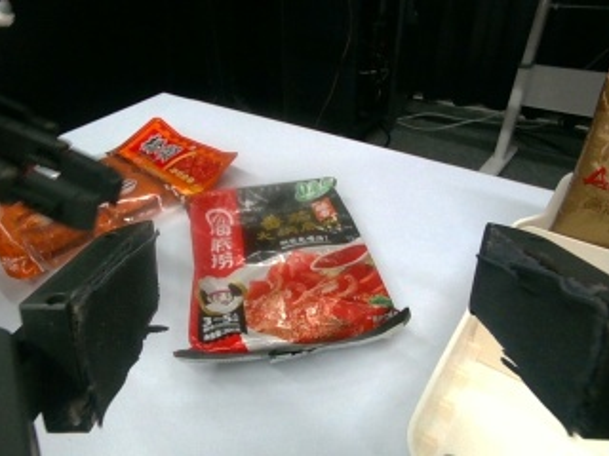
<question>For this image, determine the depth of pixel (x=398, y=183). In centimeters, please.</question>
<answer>About 46.1 cm.</answer>
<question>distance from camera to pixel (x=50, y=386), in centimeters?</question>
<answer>I'd estimate 6.4 cm.</answer>
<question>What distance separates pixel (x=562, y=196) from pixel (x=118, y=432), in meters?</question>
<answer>roughly 0.333 m</answer>
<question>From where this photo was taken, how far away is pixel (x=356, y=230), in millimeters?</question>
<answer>Close to 357 mm.</answer>
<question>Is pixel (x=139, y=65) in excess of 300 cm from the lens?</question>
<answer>no</answer>
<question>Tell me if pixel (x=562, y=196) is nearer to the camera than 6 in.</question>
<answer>no</answer>
